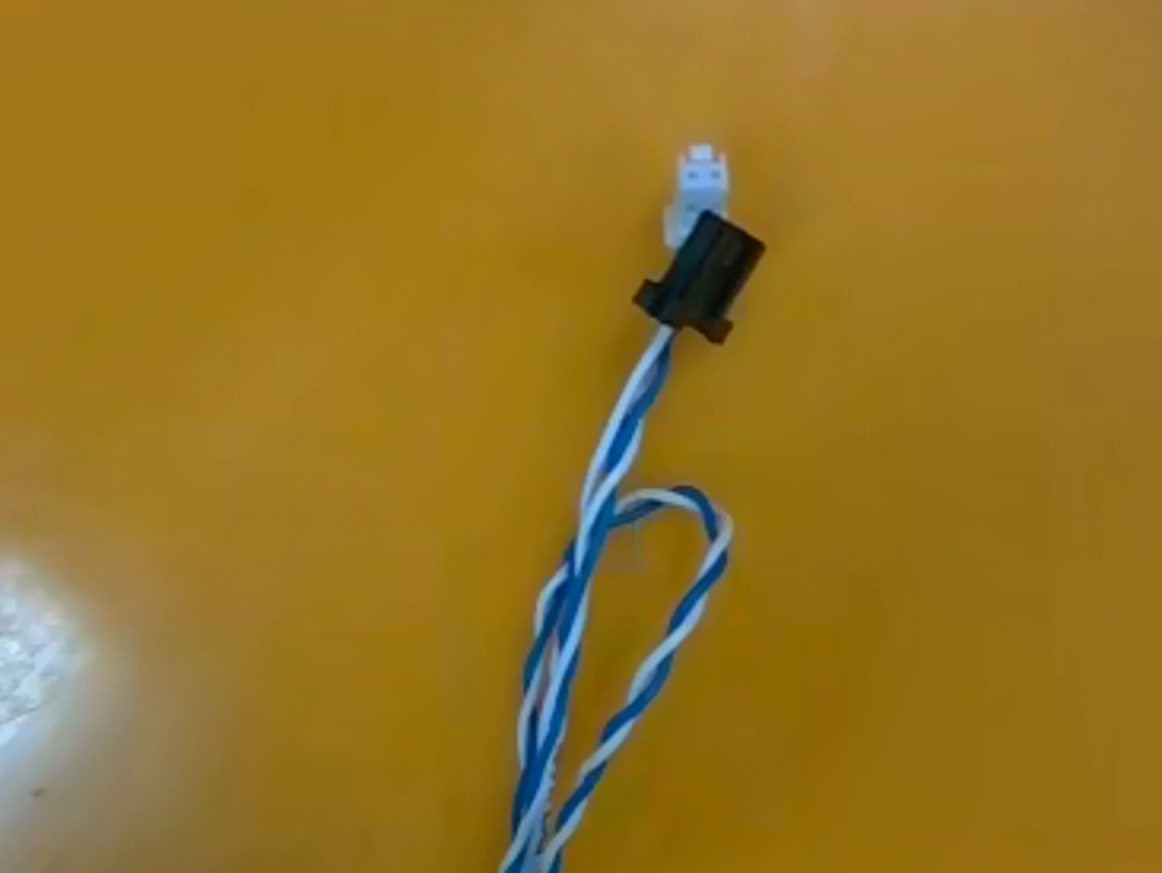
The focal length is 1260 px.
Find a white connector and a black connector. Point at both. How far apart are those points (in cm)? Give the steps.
White connector: pixel (703, 176), depth ≈ 11.5 cm
Black connector: pixel (712, 261), depth ≈ 11.3 cm
Offset in the image plane ≈ 0.9 cm
Depth offset = 11.5 - 11.3 = 0.2 cm
Distance = sqrt(offset in the image plane^2 + depth offset^2) = sqrt(0.9^2 + 0.2^2) = 0.9 cm
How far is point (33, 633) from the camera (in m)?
0.132
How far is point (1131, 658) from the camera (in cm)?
13.2
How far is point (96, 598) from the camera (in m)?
0.131
